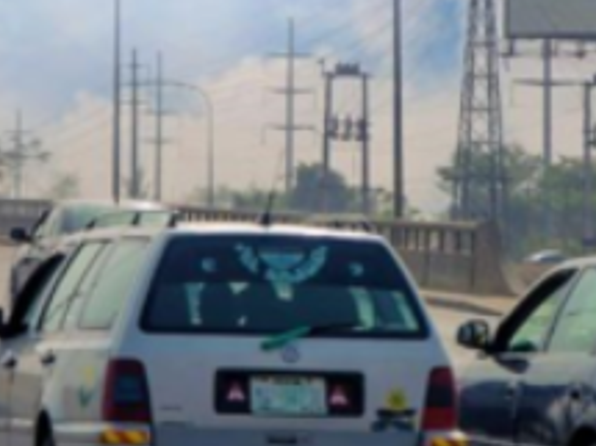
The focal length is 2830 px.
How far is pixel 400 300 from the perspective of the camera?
12.6 m

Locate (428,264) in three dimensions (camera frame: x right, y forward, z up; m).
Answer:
(2.49, 54.22, -0.80)

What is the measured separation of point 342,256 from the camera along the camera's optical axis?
12.6m

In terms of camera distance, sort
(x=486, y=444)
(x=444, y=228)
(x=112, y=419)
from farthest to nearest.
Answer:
(x=444, y=228) > (x=486, y=444) > (x=112, y=419)

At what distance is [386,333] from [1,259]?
181 ft

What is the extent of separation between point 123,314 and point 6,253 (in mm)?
60698

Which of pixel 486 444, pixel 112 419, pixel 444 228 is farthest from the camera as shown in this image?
pixel 444 228

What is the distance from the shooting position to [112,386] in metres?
11.9

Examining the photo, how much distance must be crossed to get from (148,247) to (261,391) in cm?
87

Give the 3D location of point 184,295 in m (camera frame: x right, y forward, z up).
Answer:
(-0.49, 12.21, -0.31)

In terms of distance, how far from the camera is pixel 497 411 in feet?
46.0

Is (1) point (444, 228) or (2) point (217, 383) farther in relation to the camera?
(1) point (444, 228)

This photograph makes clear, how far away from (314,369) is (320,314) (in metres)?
0.30

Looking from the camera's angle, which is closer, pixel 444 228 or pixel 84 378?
pixel 84 378

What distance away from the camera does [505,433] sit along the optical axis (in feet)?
45.5

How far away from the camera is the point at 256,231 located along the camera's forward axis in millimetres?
12489

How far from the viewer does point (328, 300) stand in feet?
40.7

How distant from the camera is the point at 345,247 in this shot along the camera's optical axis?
12.6 metres

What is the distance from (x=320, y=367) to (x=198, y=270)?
26.8 inches

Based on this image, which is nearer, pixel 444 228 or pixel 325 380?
pixel 325 380

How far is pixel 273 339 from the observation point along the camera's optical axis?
12.1 meters

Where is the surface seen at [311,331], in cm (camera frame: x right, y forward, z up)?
(6, 1224, -47)

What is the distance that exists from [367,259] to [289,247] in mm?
365
